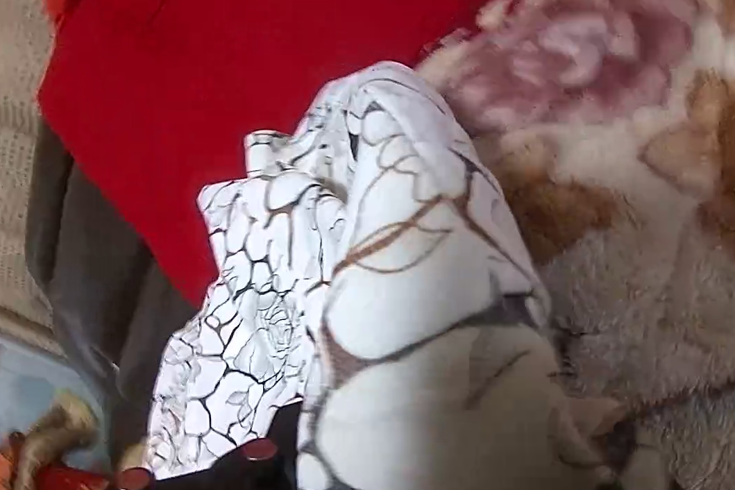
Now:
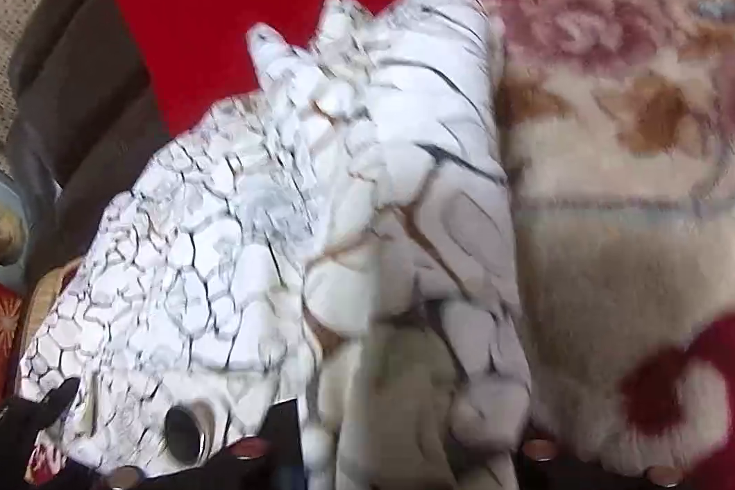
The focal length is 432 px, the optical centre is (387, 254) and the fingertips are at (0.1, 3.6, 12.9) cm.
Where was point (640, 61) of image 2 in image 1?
[677, 59]
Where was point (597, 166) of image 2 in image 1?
[684, 304]
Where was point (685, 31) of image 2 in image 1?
out of view
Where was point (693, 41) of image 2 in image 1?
out of view
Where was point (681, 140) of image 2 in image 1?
out of view
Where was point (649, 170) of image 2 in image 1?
out of view
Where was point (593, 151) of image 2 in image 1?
[671, 273]
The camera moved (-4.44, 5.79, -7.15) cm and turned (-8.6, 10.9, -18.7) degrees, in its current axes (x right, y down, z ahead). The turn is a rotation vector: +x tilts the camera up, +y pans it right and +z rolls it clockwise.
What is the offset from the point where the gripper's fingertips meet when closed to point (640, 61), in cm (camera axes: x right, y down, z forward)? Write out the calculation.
Same point in image 1: (677, 59)
Lens distortion: too large to triangulate
Depth ~ 20.4 cm
Right of the camera ~ 14.9 cm
Down from the camera ~ -11.4 cm
Offset = (right, down, depth) - fingertips = (14.9, -11.4, 20.4) - (0.1, 3.6, 12.9) = (14.8, -15.0, 7.5) cm
Between the fingers? no
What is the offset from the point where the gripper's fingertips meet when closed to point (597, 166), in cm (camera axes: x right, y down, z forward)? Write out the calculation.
Same point in image 1: (684, 304)
Lens distortion: too large to triangulate
Depth ~ 17.7 cm
Right of the camera ~ 9.5 cm
Down from the camera ~ -4.0 cm
Offset = (right, down, depth) - fingertips = (9.5, -4.0, 17.7) - (0.1, 3.6, 12.9) = (9.4, -7.6, 4.8) cm
Between the fingers? no
